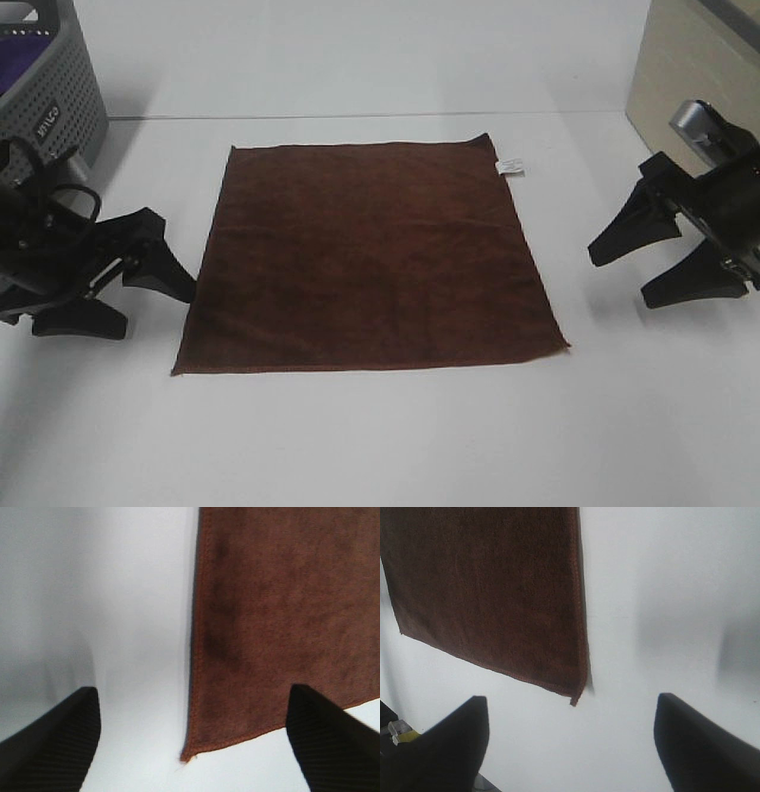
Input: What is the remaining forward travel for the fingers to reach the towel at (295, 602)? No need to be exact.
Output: Approx. 77 mm.
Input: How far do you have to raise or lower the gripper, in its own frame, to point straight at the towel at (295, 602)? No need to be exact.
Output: 20 mm up.
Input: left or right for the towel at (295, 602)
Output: Right.
